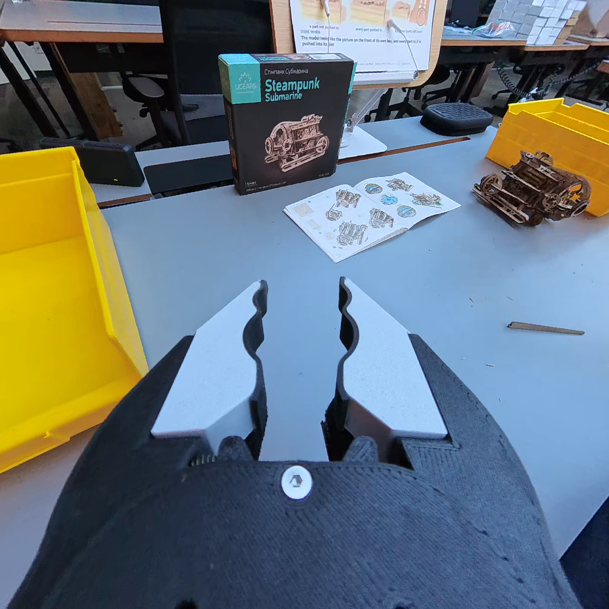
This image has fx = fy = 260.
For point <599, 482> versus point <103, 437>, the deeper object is point <599, 482>.
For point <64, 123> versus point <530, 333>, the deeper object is point <64, 123>.
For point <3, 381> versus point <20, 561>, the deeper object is point <3, 381>.
